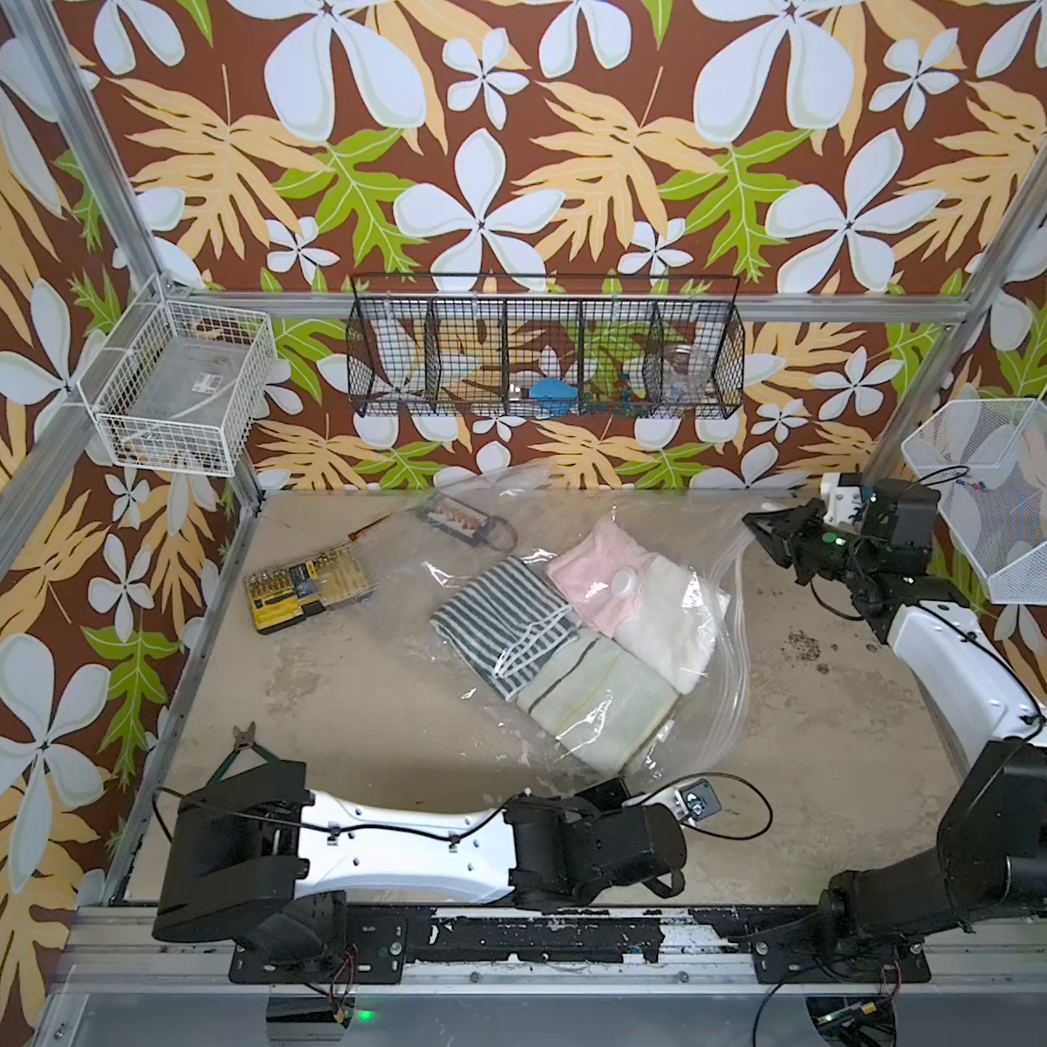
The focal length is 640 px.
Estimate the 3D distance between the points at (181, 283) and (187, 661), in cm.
59.0
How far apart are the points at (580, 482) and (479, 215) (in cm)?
53.1
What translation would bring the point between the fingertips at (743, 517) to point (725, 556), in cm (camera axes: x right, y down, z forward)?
-3.2, 5.1, -2.4
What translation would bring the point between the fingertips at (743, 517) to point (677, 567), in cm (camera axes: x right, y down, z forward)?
-7.0, 6.7, 7.6
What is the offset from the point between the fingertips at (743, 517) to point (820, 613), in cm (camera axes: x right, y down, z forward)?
4.8, 11.7, -11.7
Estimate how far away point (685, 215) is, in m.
0.864
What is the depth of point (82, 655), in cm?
81.1
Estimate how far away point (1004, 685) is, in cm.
50.7
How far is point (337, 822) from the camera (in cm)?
45.1
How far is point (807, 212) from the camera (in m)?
0.858
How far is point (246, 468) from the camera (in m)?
1.218
